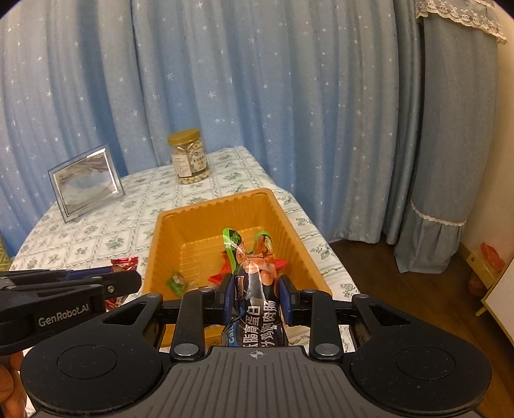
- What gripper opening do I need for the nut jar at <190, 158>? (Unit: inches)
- 3.8 in
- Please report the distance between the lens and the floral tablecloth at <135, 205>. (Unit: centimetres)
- 60.2 cm
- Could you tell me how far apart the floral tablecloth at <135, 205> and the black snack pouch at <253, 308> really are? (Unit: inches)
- 23.3 in
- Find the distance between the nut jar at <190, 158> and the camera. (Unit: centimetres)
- 62.4 cm
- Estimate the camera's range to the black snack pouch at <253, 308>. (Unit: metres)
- 0.118 m
